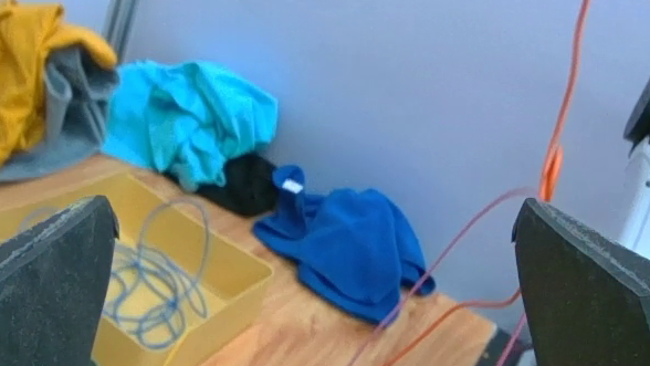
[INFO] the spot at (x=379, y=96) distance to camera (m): 0.920
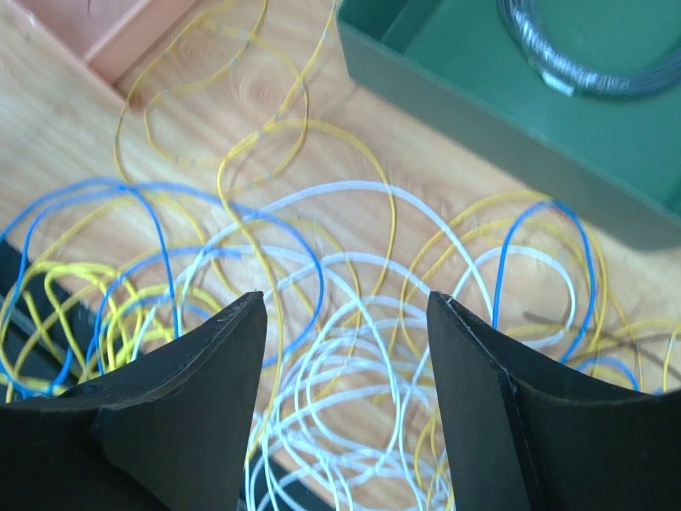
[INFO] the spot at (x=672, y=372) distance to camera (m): 0.230
